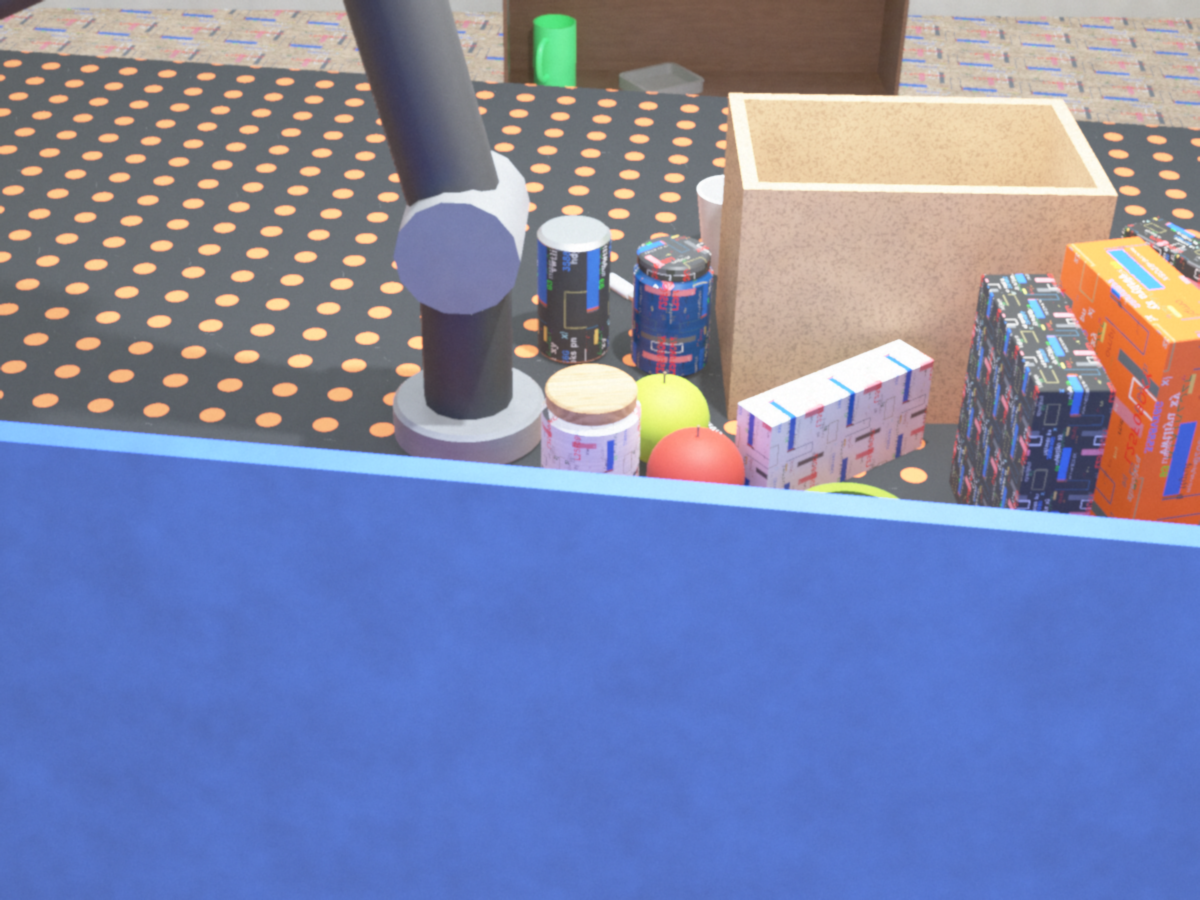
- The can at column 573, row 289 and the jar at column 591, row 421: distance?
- roughly 0.25 m
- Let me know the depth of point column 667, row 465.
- roughly 1.34 m
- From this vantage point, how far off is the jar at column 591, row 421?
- roughly 1.32 m
